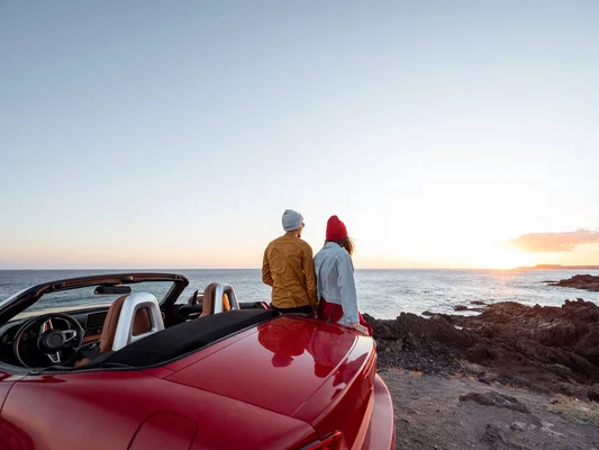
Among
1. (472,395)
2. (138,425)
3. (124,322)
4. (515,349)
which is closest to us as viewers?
(138,425)

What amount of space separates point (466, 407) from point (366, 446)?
11.0 feet

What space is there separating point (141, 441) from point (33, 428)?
766mm

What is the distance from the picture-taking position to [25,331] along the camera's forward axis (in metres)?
2.61

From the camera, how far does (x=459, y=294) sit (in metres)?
38.9

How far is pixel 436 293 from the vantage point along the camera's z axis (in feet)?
131

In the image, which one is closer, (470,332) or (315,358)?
(315,358)

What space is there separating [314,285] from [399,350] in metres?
4.20

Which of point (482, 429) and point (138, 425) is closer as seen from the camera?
point (138, 425)

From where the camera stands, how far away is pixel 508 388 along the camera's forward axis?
533 centimetres

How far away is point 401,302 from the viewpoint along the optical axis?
92.5ft

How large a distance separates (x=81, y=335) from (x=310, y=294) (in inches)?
88.5

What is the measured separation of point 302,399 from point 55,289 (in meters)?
2.00

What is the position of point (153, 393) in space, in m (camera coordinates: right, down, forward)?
(-0.52, 0.60, 1.19)

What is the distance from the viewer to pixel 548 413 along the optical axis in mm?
4097

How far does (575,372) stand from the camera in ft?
21.9

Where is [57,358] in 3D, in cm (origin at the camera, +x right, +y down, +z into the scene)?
(-188, 104, 260)

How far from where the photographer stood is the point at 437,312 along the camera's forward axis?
74.4ft

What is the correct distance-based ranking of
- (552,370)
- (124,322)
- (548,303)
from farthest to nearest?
(548,303)
(552,370)
(124,322)

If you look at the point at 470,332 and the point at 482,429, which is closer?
the point at 482,429

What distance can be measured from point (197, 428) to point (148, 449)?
6.7 inches

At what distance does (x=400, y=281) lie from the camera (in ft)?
213

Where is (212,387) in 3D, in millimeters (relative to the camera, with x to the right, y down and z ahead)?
(-311, 584, 1209)
